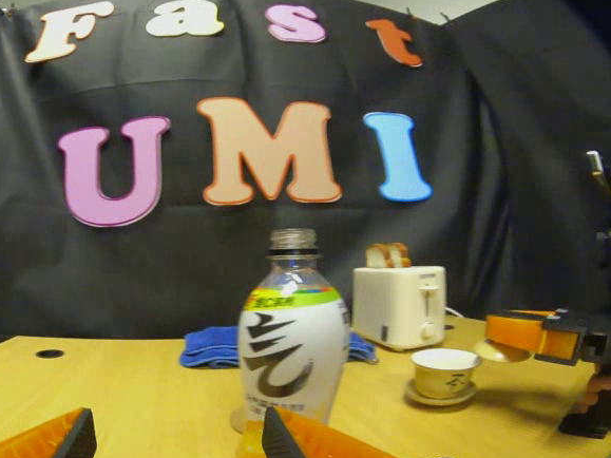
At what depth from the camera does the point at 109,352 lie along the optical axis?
53.4 cm

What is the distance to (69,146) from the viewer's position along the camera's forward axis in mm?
717

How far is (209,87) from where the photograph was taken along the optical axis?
867 millimetres

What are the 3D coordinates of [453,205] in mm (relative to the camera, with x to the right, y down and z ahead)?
(502, -98, 1055)

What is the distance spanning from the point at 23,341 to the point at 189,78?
919 millimetres

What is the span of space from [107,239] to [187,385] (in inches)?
19.67

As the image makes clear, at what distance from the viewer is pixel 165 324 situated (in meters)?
0.729

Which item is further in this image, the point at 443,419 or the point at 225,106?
the point at 225,106

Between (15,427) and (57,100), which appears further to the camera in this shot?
(57,100)

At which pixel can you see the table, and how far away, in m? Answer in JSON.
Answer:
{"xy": [95, 375], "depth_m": 0.396}

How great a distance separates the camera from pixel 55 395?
289 millimetres

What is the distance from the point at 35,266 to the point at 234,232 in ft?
1.704

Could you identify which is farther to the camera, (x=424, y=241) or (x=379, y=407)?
(x=424, y=241)

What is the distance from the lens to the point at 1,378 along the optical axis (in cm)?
29.5

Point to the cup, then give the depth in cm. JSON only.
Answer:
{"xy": [444, 370], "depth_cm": 32.5}

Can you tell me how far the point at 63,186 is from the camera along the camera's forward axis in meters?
0.698

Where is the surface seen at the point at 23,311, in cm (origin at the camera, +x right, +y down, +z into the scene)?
(-66.5, 22.2, 57.9)

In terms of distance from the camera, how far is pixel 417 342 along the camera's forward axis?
58.8 centimetres

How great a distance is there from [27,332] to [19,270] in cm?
18.5
